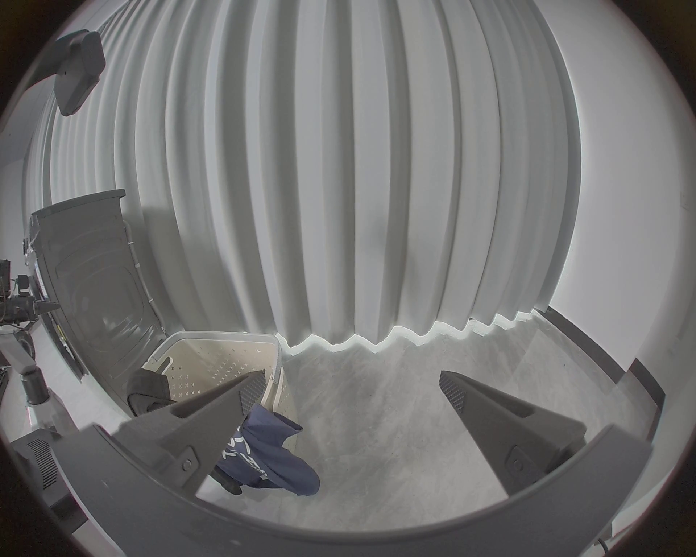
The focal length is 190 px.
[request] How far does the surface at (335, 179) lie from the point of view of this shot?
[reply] around 0.599 m
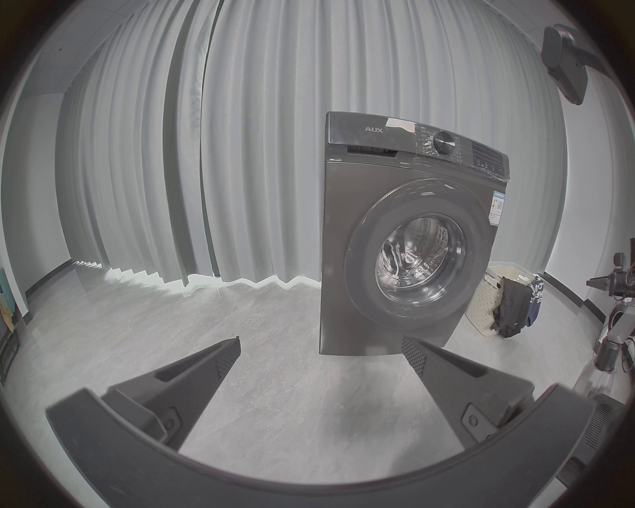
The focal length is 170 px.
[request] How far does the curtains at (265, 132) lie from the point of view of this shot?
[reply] around 0.796 m
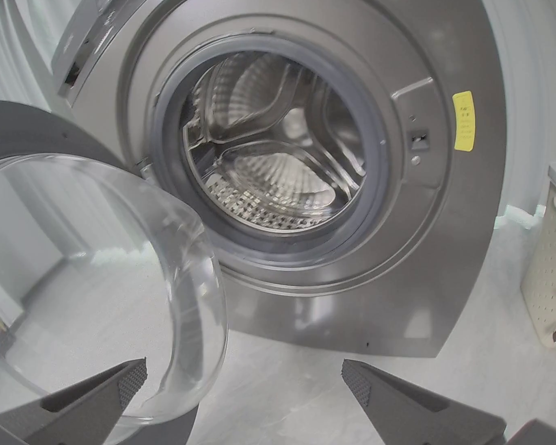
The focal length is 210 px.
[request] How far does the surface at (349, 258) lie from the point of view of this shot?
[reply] around 0.254 m
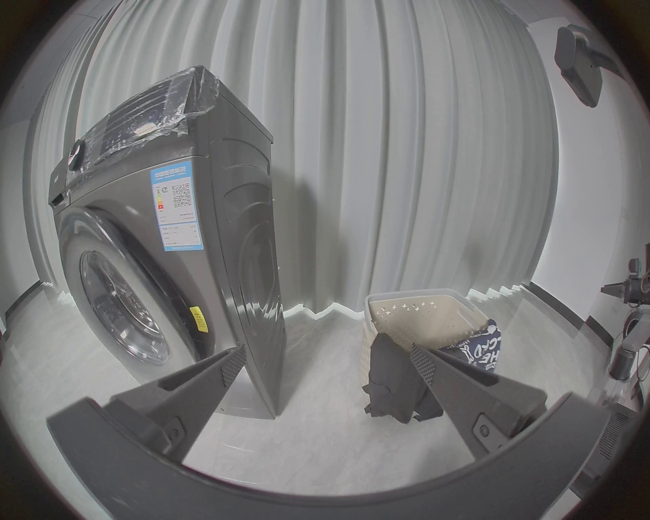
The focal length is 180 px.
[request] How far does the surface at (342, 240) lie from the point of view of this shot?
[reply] around 0.855 m
